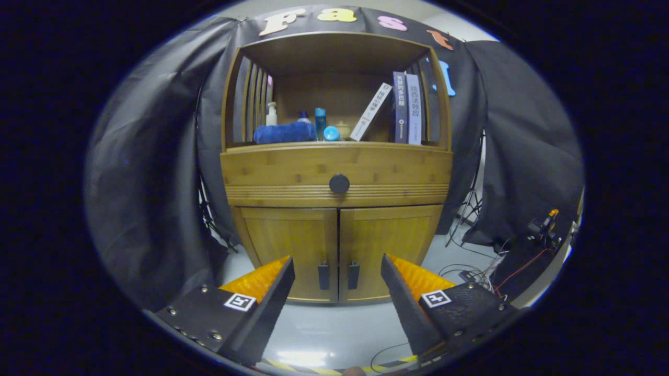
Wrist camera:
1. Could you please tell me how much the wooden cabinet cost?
I'm sorry, but the photo can't show what the cabinet cost.
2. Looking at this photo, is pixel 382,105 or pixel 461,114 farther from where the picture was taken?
Pixel 461,114
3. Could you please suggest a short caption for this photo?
Robot gripper facing a wooden cabinet
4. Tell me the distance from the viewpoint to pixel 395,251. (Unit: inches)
17 in
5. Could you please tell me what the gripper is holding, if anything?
Nothing; its jaws are empty.
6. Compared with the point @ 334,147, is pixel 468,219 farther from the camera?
Yes
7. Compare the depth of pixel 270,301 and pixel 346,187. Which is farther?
Pixel 346,187
